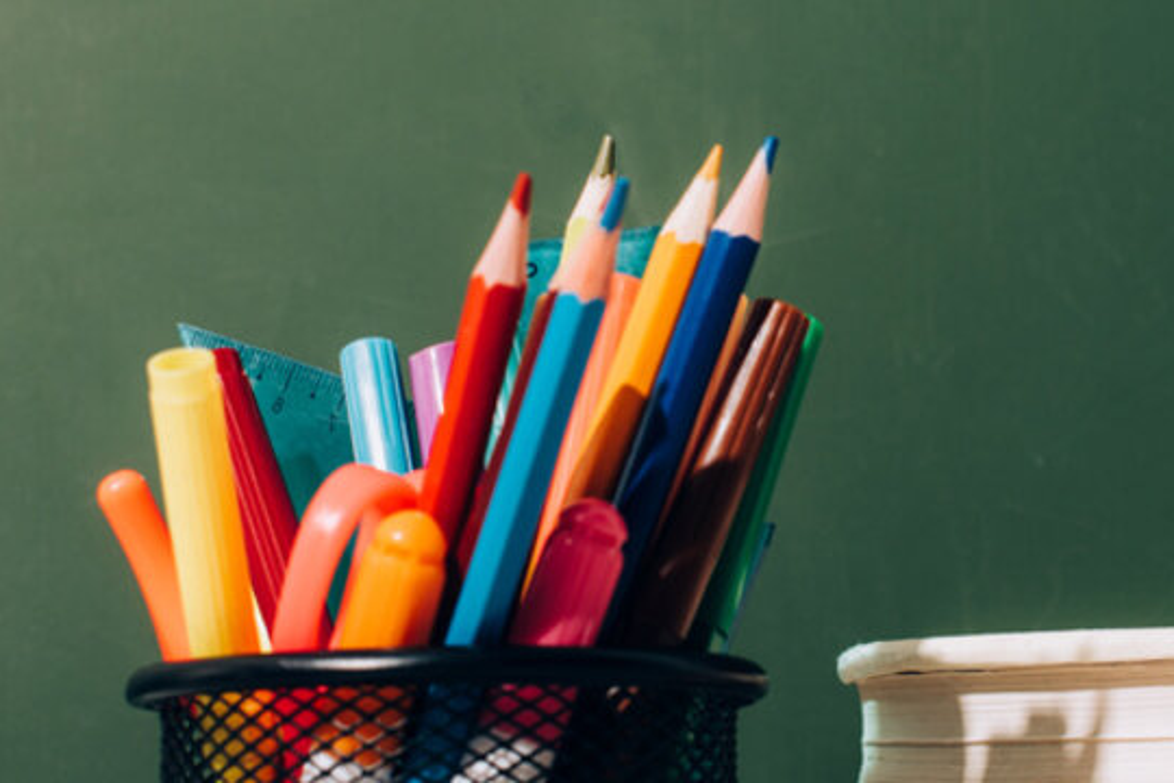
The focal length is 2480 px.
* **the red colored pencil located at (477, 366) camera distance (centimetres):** 33.4
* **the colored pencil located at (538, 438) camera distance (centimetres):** 33.2
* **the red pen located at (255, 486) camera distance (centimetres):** 36.8
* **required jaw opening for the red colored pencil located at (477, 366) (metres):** 0.007
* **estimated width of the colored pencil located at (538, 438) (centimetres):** 0.6
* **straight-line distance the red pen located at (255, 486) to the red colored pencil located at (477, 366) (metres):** 0.053
